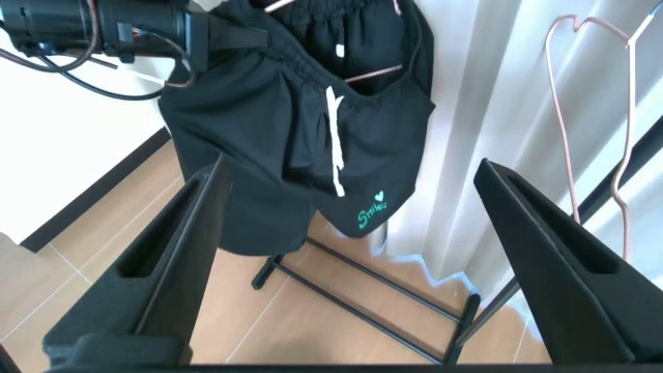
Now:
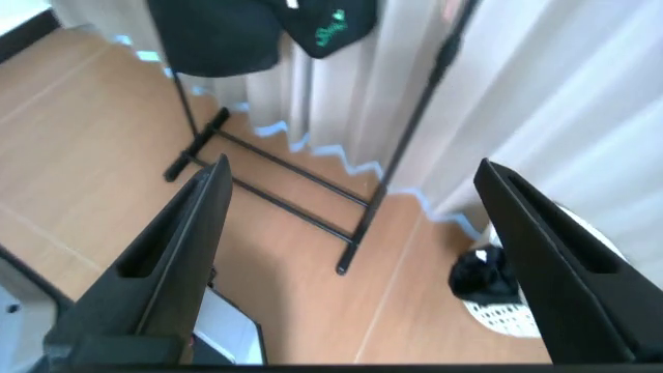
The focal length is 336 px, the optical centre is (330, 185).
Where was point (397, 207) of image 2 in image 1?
[495, 324]
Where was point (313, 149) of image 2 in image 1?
[393, 256]
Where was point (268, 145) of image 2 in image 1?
[349, 250]
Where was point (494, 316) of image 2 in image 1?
out of view
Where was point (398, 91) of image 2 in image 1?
[488, 214]
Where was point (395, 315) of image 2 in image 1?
out of view
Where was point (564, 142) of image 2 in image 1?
out of view
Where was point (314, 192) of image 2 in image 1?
[398, 302]
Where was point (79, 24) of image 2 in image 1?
hidden
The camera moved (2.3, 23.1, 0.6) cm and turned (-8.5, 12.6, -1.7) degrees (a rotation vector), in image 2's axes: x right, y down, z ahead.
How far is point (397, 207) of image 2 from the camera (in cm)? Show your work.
Same point in image 1: (495, 324)
Lens distortion: small
Corrected for the turn = (495, 324) rotated by (8.5, -12.6, 1.7) degrees = (403, 264)
Shift in y = 264 − 207 = 57 px
Pixels from centre = 264 − 185 = 79 px
Depth = (focal length × move down − pixels from centre × move ahead) ÷ shift = (336 × 23.1 − 79 × 0.6) ÷ 57 = (7761.6 − 47.4) ÷ 57 = 7714.2 ÷ 57 = 135.3 cm
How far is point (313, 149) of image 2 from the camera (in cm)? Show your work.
Same point in image 1: (393, 256)
Lens distortion: small
Corrected for the turn = (393, 256) rotated by (8.5, -12.6, 1.7) degrees = (316, 205)
Shift in y = 205 − 149 = 56 px
Pixels from centre = 205 − 185 = 20 px
Depth = (focal length × move down − pixels from centre × move ahead) ÷ shift = (336 × 23.1 − 20 × 0.6) ÷ 56 = (7761.6 − 12) ÷ 56 = 7749.6 ÷ 56 = 138.4 cm
